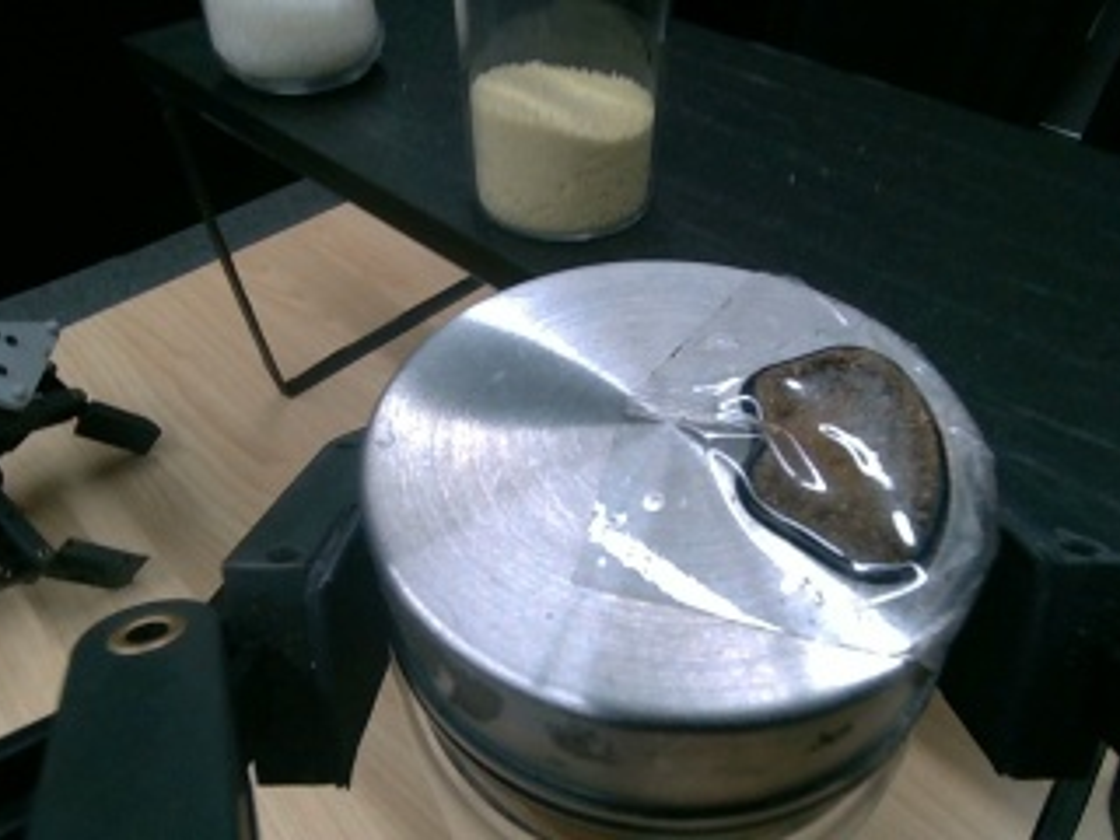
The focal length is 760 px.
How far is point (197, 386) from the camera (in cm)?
48.5
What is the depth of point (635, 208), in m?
0.228
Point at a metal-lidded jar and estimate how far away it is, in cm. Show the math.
Location: (680, 488)
Edge pixels: (376, 549), (992, 549)
Size in pixels = 992 − 376 = 616 px
Real size ≈ 5.5 cm
Distance = focal length × real size / size in pixels = 760 × 5.5 / 616 = 6.8 cm
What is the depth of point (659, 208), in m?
0.244
